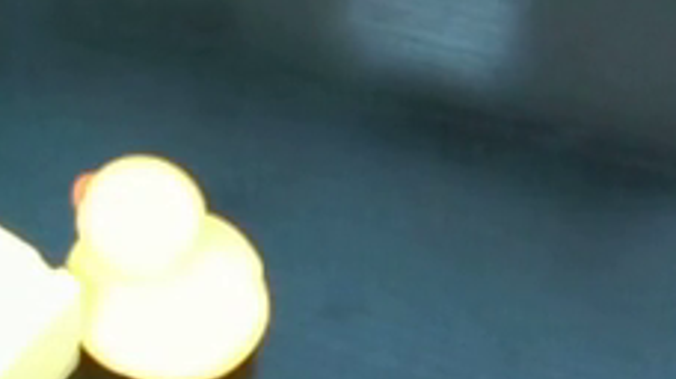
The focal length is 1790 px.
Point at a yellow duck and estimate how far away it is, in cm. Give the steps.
Position in the image: (176, 306)
Opposite edges: (84, 287), (256, 254)
Span in pixels = √((256 − 84)² + (287 − 254)²) = 175 px
True span ≈ 4.3 cm
Distance from the camera = focal length × true span ÷ span in pixels = 1790 × 4.3 ÷ 175 = 44.0 cm
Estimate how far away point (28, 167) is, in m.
0.46
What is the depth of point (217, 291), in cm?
41.3
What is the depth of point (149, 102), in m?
0.47
